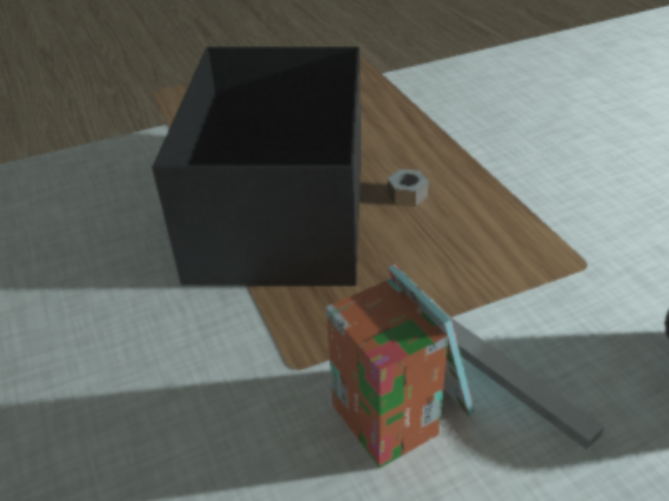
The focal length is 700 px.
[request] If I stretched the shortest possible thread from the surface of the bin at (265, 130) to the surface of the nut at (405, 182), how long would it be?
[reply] 1.0 inches
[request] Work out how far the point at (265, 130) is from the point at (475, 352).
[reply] 12.8 inches
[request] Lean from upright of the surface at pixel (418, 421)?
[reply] 0°
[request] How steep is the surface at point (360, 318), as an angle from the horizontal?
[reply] 0°
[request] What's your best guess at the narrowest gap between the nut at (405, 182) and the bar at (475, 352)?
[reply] 4.4 inches
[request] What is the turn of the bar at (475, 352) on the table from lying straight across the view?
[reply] 50°
